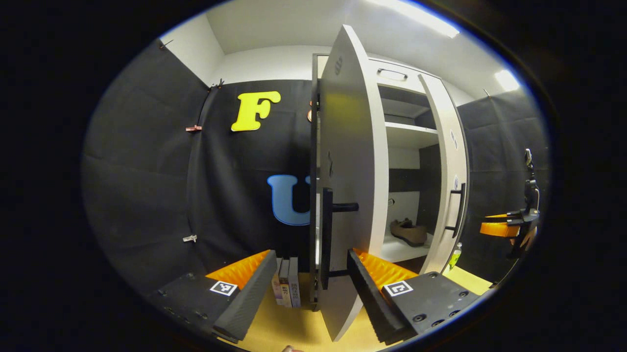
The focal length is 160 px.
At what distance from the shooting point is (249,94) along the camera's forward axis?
0.825m

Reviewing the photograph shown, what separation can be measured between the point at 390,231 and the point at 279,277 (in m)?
0.537

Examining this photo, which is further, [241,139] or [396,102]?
[241,139]

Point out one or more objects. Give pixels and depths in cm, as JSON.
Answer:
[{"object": "shoe cabinet", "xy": [406, 142], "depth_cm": 55.8}]

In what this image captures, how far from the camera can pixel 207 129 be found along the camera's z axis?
0.761 meters

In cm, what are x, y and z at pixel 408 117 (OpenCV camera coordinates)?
(49.0, -35.7, 64.0)

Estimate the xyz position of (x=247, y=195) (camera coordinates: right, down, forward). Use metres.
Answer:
(-0.367, 0.109, 0.817)

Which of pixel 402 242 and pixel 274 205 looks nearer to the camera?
pixel 402 242

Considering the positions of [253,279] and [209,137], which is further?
[209,137]

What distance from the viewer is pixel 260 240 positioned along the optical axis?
0.825 m

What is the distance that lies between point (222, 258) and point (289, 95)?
126.7 cm

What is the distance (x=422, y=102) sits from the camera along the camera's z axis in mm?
461

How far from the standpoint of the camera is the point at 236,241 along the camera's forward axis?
31.09 inches

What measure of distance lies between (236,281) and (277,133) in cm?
87.4

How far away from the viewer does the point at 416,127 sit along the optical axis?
41.9cm

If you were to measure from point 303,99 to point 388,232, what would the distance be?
3.238 feet

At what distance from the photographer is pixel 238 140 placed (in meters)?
0.809

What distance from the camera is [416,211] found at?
0.650 m
